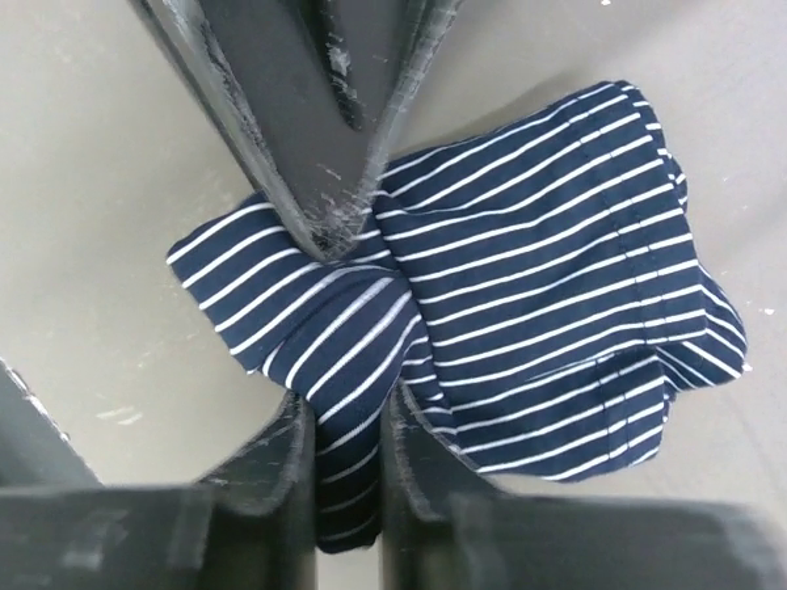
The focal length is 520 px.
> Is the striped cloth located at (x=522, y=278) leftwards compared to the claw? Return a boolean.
false
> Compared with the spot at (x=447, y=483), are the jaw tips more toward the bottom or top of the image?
top
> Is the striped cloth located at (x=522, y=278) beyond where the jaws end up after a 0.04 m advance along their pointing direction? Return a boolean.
false
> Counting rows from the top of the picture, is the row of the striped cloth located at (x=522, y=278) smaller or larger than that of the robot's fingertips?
smaller
